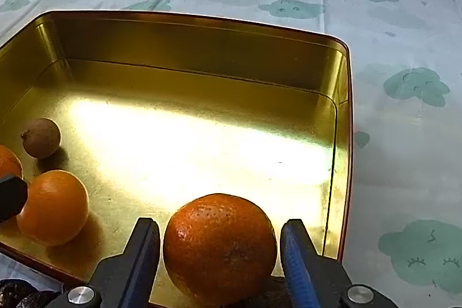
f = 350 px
Can I get the width of the orange fruit at pixel <219, 239>? A rough figure will do.

about 40mm

I need to know which is nearer the camera, the orange fruit at pixel <219, 239> or the small brown fruit at pixel <41, 135>.

the orange fruit

